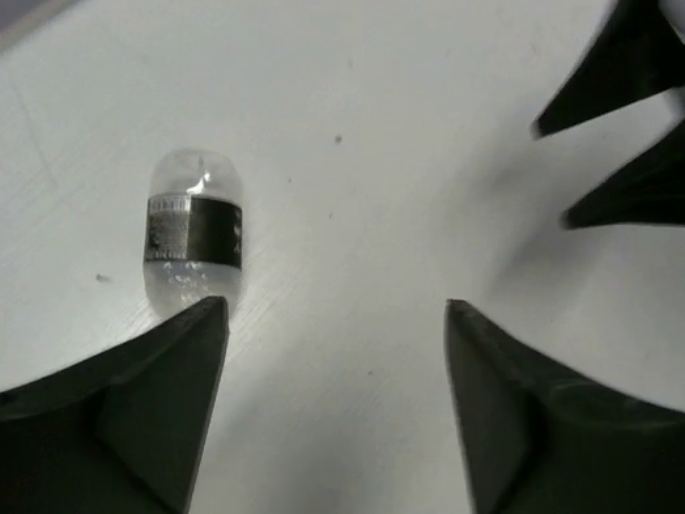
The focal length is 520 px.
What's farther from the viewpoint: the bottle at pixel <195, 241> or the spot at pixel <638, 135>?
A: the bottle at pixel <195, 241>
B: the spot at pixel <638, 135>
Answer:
B: the spot at pixel <638, 135>
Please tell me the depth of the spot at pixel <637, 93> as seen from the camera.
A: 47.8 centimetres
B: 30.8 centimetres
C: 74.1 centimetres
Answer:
B: 30.8 centimetres
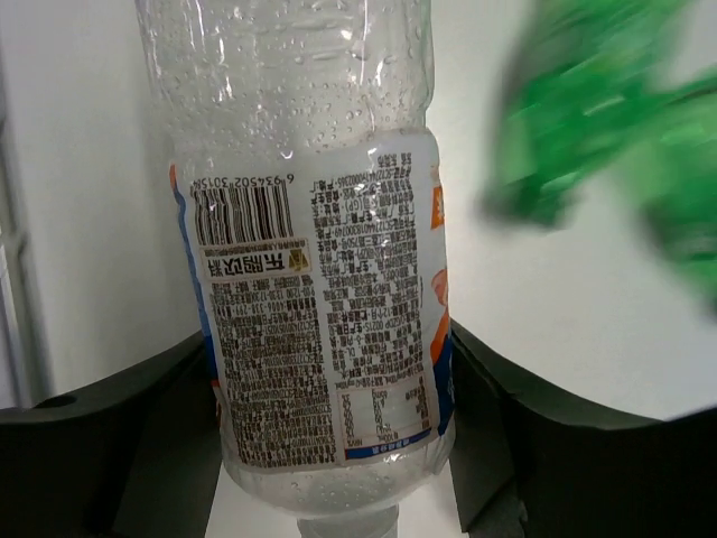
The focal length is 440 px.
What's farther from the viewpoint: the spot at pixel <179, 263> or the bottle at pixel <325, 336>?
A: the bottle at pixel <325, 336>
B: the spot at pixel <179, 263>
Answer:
B: the spot at pixel <179, 263>
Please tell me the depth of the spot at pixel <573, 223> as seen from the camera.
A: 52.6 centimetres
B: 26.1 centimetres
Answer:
B: 26.1 centimetres
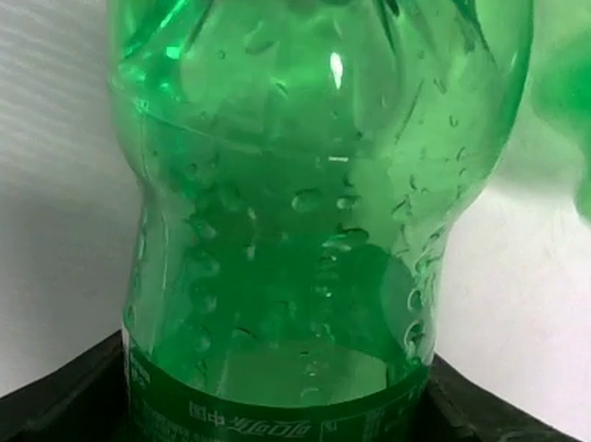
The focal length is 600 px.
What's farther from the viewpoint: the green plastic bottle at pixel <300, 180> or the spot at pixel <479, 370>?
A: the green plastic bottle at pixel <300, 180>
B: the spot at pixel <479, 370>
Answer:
B: the spot at pixel <479, 370>
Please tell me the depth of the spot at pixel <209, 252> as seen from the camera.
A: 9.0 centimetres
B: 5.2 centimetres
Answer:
A: 9.0 centimetres
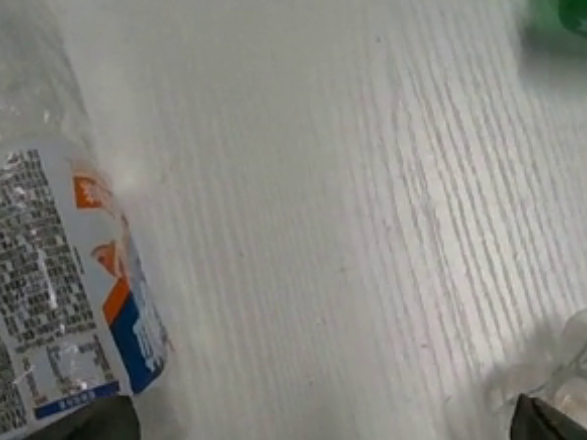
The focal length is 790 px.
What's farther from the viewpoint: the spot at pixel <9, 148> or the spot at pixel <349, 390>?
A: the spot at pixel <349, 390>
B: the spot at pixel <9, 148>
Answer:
A: the spot at pixel <349, 390>
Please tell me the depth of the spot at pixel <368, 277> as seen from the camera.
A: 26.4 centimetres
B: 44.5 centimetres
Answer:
A: 26.4 centimetres
